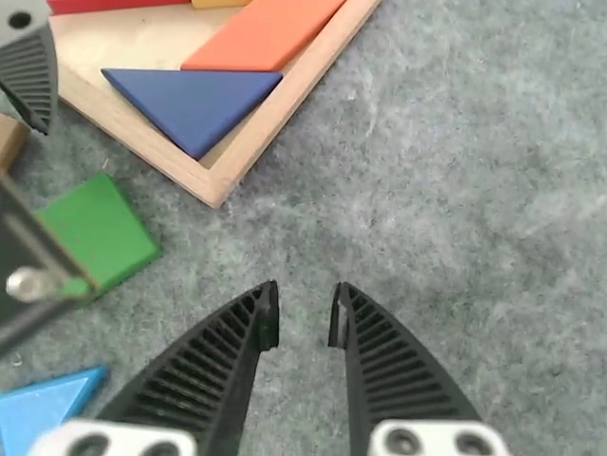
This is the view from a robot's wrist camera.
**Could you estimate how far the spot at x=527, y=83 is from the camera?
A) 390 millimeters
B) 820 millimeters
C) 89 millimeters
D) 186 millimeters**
D) 186 millimeters

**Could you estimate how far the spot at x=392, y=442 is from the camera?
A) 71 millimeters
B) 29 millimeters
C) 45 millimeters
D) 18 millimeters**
A) 71 millimeters

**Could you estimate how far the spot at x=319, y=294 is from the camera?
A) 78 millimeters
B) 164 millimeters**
B) 164 millimeters

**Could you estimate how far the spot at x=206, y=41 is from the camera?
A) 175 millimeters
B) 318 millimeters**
A) 175 millimeters

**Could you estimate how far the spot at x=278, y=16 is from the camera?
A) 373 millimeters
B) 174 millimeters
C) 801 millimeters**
B) 174 millimeters

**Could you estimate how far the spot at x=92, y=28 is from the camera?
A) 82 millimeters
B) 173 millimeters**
B) 173 millimeters

